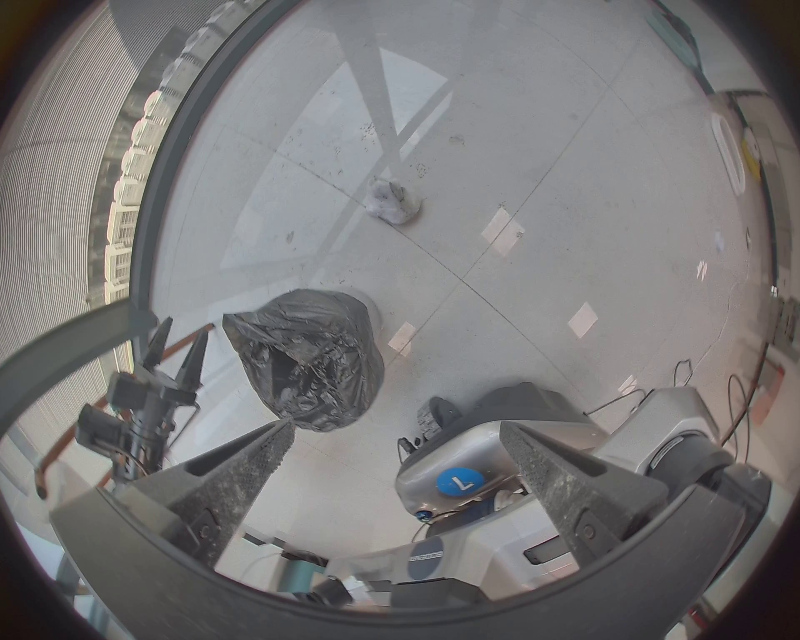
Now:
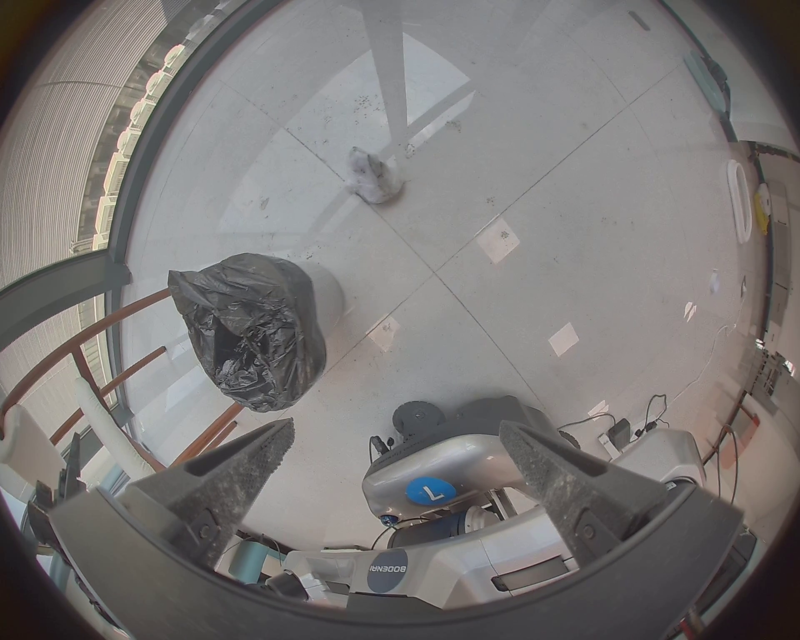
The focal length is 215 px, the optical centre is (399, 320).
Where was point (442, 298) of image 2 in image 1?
[470, 301]
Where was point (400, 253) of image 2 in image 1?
[427, 266]
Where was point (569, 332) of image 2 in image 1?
[587, 313]
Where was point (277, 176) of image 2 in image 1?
[298, 208]
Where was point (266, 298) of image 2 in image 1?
[327, 328]
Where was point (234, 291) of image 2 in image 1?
[295, 325]
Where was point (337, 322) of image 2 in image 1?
[375, 338]
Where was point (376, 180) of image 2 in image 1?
[399, 204]
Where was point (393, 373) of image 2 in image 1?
[432, 377]
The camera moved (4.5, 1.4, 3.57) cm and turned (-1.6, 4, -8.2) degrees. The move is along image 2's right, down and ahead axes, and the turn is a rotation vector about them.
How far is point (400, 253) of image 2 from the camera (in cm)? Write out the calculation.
Match in image 1: (427, 266)
Lens distortion: small
With the camera's turn undone = (427, 266) rotated by (1.6, -4, 8.2) degrees = (420, 264)
Disparity in x = 420 − 400 = 20 px
Pixels from centre = 420 − 399 = 21 px
Depth = (focal length × move right − pixels from centre × move ahead) / disparity = (215 × 4.5 − 21 × 3.57) / 20 = (967.5 − 74.97) / 20 = 892.53 / 20 = 44.6 cm
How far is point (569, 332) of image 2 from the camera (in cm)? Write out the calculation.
Match in image 1: (587, 313)
Lens distortion: too large to triangulate
Estimated depth ≈ 49.6 cm
